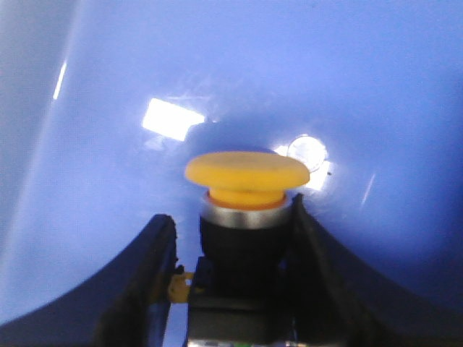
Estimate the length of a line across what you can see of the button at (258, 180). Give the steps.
Actual size ≈ 4.3 cm
Edges: (189, 180), (309, 180)
Apparent size = 309 − 189 = 120 px
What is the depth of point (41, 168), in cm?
14.7
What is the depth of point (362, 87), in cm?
14.4
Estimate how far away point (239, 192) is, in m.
0.109
